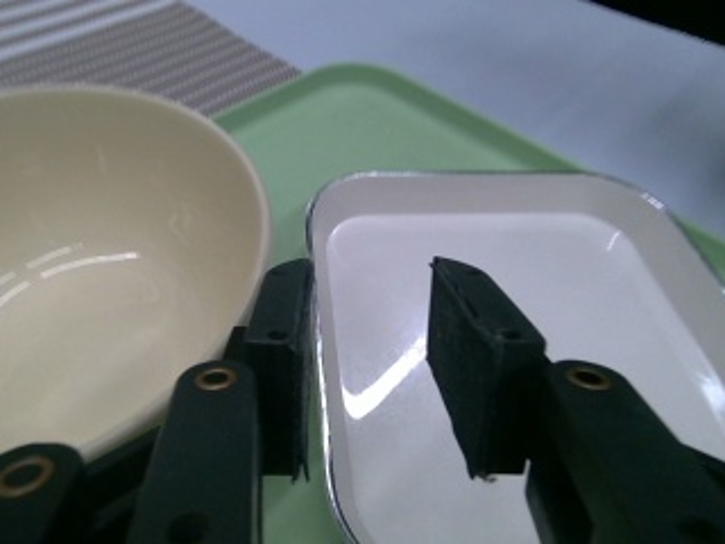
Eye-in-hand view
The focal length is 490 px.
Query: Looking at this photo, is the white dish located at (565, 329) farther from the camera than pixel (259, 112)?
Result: No.
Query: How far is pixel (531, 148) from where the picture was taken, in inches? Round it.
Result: Pixel (531, 148) appears at a camera distance of 10 inches.
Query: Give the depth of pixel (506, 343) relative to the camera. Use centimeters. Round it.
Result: From the lens, pixel (506, 343) is about 7 centimeters away.
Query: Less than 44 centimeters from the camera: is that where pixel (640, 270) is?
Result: Yes.
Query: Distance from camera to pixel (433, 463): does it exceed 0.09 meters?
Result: Yes.
